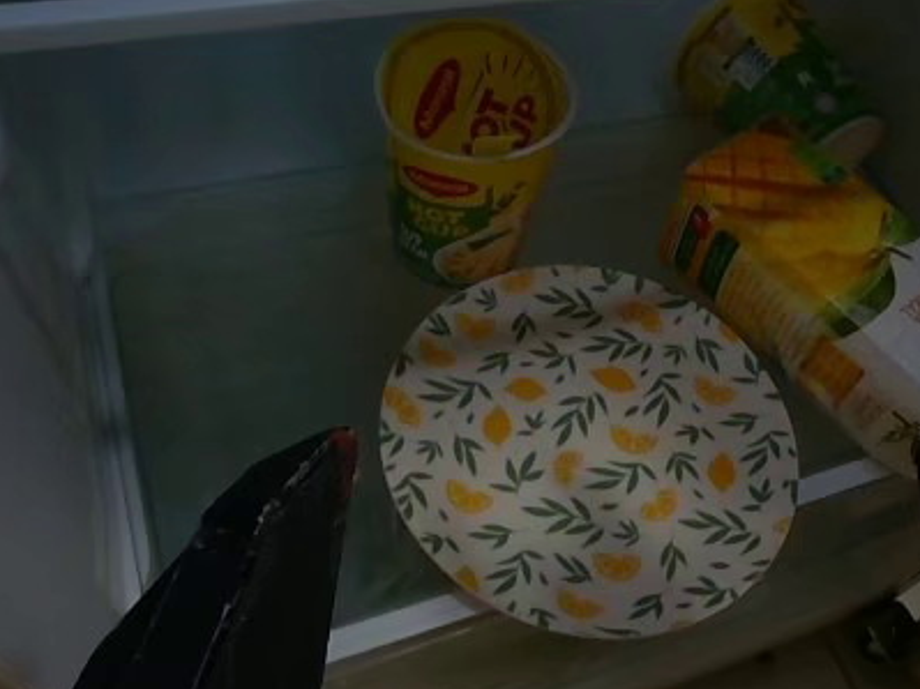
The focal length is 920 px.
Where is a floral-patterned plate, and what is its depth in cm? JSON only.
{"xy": [591, 455], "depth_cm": 32.8}
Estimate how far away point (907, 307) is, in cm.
32.0
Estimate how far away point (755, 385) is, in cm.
34.9
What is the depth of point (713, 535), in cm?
31.9
